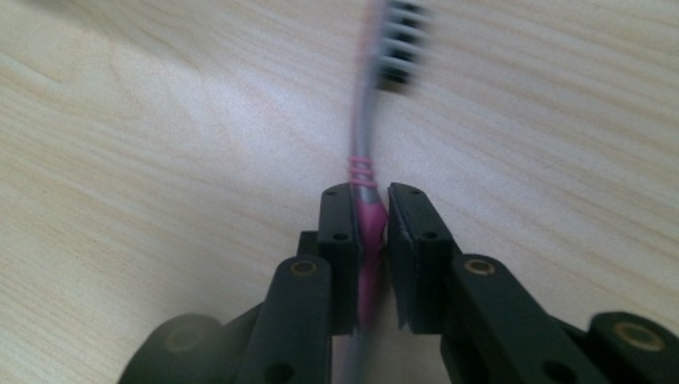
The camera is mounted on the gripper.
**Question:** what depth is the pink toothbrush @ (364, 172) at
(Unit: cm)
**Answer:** Somewhere near 10.8 cm.

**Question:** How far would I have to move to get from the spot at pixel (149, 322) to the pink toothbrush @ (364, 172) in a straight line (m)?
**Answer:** The distance is about 0.088 m.

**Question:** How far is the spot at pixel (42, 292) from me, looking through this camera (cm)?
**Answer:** Estimated at 12.1 cm.

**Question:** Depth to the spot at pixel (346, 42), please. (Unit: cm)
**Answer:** It's roughly 12.1 cm from the lens.

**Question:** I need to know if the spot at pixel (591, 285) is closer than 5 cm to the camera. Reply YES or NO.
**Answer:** NO.

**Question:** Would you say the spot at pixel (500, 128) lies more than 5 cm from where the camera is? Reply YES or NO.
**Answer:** YES.

